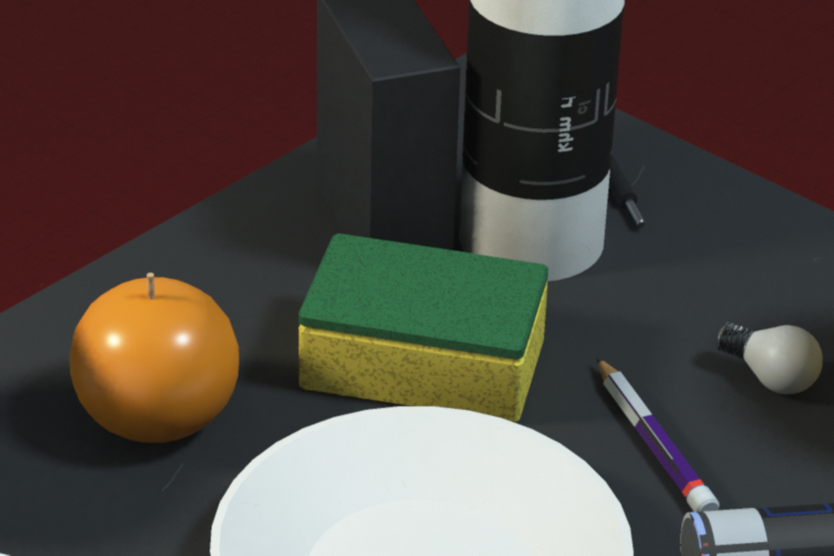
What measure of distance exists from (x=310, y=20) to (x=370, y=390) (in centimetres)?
171.2

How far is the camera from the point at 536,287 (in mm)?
915

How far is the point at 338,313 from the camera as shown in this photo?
89.9 centimetres

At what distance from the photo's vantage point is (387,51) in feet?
3.084

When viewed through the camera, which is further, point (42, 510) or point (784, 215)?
point (784, 215)

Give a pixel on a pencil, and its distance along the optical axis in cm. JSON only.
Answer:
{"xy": [658, 440], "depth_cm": 88.8}

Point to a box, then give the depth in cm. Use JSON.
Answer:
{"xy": [387, 122], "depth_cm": 93.6}

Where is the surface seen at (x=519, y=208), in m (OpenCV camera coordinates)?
(0.041, -0.028, 0.960)

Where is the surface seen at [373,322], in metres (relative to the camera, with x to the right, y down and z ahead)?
(-0.016, 0.017, 0.895)

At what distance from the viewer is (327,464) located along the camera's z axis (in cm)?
86.4

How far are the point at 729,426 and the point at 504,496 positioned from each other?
0.101 m

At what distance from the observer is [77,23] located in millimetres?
2573

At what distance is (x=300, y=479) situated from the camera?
0.857 metres

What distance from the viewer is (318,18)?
0.982m

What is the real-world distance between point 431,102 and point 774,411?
0.581ft

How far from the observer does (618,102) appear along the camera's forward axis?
2.471 metres

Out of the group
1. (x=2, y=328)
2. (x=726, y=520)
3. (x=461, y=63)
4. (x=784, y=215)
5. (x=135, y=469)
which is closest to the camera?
(x=726, y=520)

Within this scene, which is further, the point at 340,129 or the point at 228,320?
the point at 340,129

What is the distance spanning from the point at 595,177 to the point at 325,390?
14.2cm
